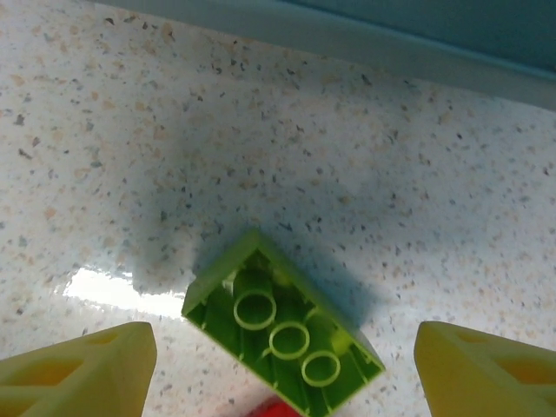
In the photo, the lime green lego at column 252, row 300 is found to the left of the gripper.
